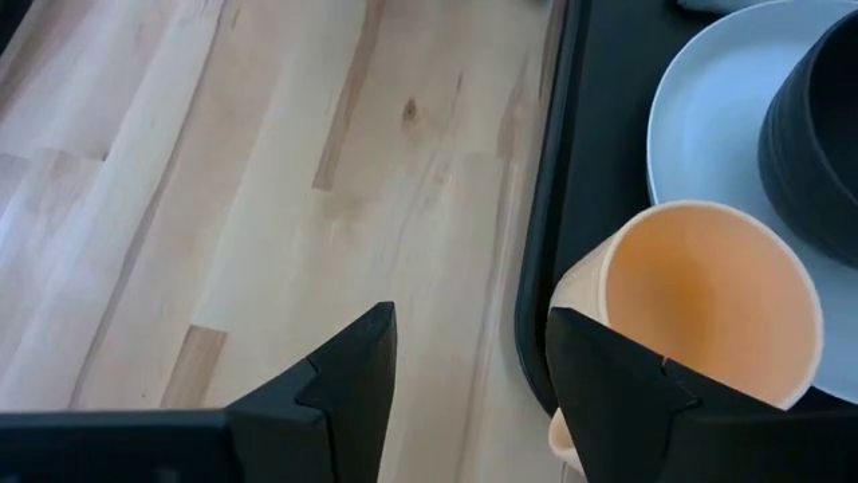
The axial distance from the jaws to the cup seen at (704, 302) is 10.1 centimetres.
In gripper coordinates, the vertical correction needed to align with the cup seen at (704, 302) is 4.7 centimetres down.
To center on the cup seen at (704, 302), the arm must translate right.
